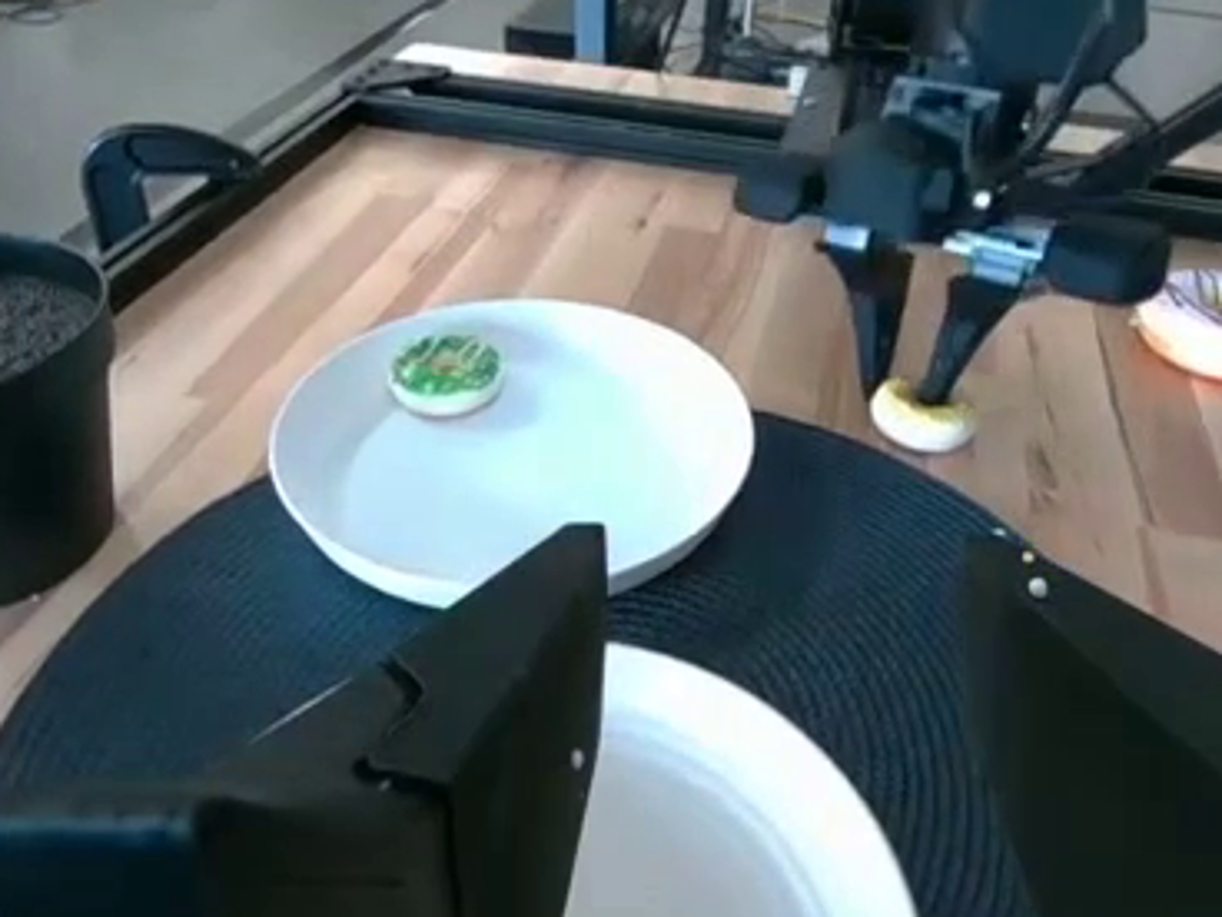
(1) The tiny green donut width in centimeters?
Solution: It measures about 5.0 cm.
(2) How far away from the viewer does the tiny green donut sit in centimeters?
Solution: Roughly 48.4 cm.
